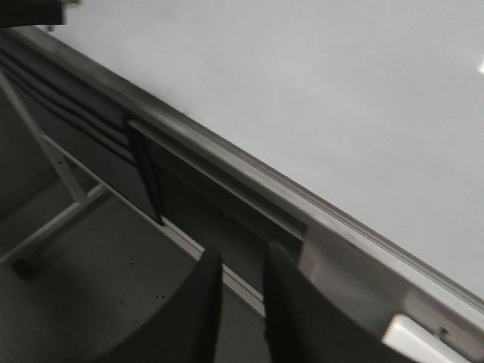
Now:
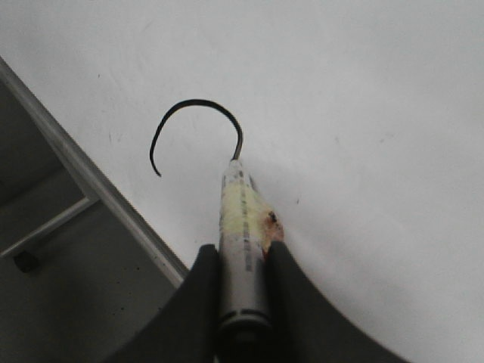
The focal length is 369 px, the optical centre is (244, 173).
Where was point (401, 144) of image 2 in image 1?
out of view
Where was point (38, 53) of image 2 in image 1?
out of view
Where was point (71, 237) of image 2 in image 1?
[66, 243]
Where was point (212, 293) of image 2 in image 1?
on the gripper
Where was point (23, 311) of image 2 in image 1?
[24, 315]
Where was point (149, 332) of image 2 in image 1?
on the gripper
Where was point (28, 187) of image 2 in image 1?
[21, 202]
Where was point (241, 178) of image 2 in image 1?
out of view
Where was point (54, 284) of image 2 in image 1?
[53, 287]
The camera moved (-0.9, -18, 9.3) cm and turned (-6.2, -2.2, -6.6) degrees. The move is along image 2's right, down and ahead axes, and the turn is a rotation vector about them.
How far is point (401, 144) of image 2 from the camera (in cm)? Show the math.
In image 1: out of view, so can't triangulate
Depth by eye ≈ 15.6 cm
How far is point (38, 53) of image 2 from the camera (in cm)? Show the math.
In image 1: out of view, so can't triangulate
Depth by eye ≈ 31.6 cm
